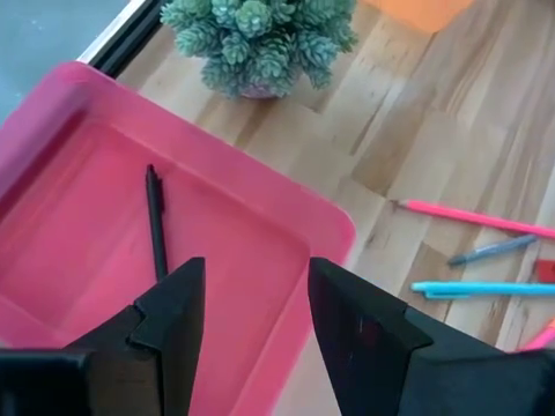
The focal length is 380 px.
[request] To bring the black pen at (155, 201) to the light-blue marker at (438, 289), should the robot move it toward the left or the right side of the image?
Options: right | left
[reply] right
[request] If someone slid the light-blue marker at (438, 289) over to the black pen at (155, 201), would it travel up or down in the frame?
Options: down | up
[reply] up
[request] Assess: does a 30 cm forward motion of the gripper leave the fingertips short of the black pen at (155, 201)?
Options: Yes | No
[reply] No
